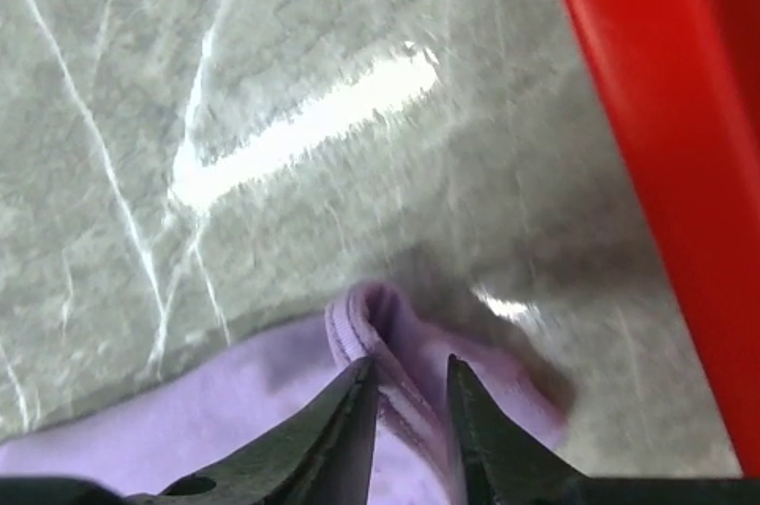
how far till the fingertips are even with the lavender cloth @ (182, 426)
(A) 1.7 centimetres (B) 3.4 centimetres (C) 6.6 centimetres
A

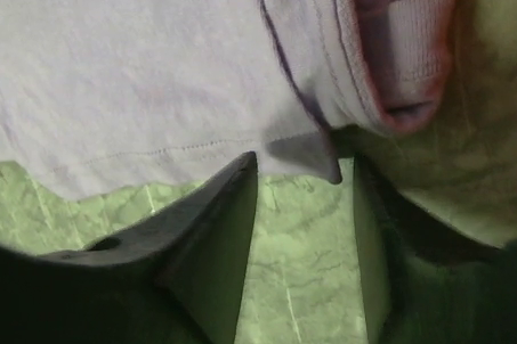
how far till the fingertips are even with the lavender cloth @ (171, 6)
(A) 8.6 centimetres (B) 4.0 centimetres
B

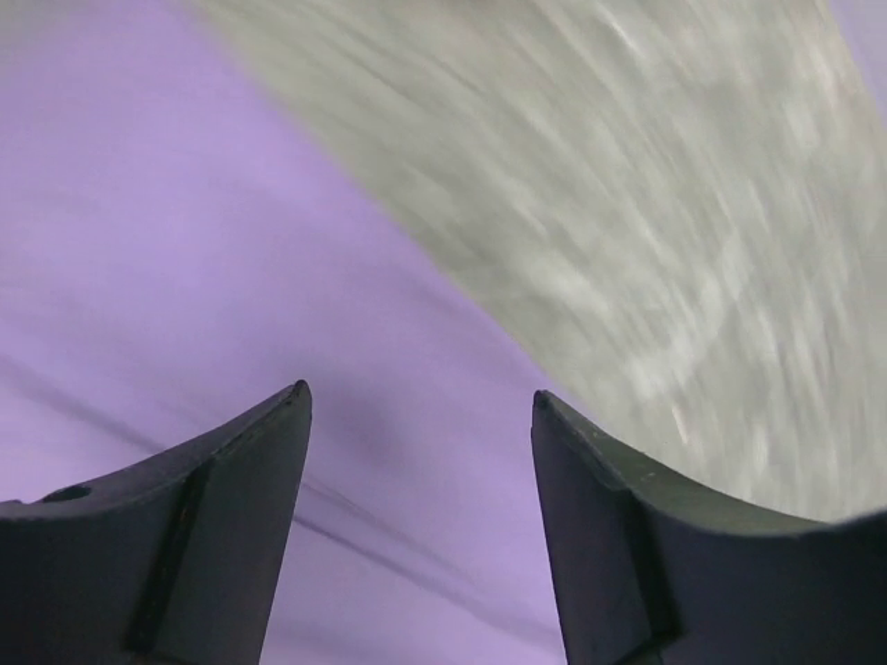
how far till the fingertips are even with the purple cloth @ (196, 263)
(A) 8.5 centimetres (B) 17.6 centimetres
A

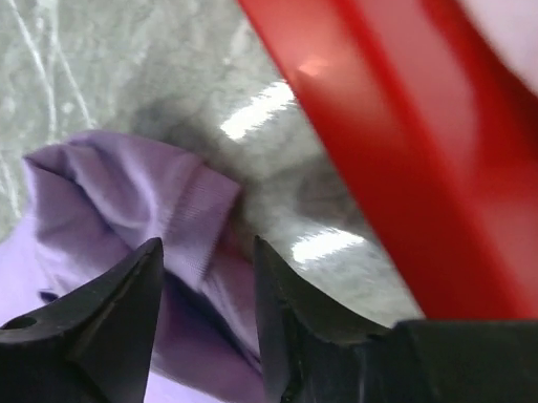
how far till the fingertips are even with the lavender cloth @ (106, 192)
(A) 3.9 centimetres (B) 1.9 centimetres
B

